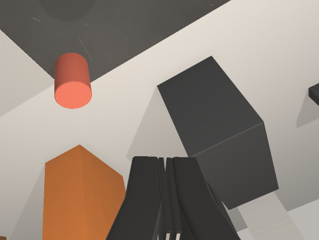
distance left right from fingers to the cylinder at (x=72, y=81) (centimetres)? Roughly is fine. Count right as positive.
-11
How far ahead of your fingertips is the cylinder at (x=72, y=81), counting only the way the gripper faces (centimetres)? Roughly is fine.
26
